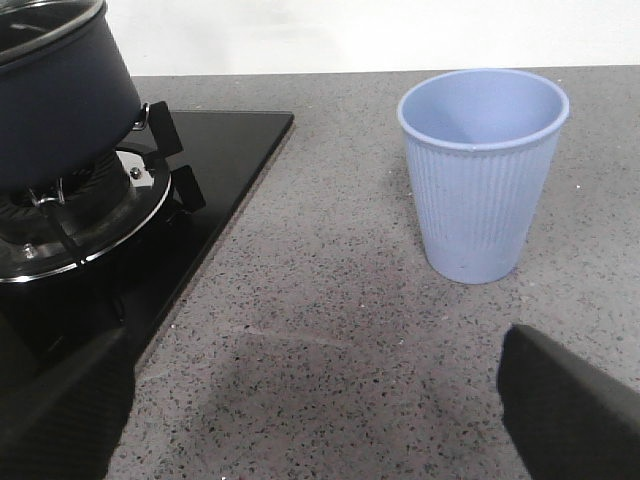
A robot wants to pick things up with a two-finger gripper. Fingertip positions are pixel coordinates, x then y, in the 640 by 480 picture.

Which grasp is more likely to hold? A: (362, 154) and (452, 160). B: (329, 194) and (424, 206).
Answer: A

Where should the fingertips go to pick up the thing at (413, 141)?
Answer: [[394, 170], [567, 150]]

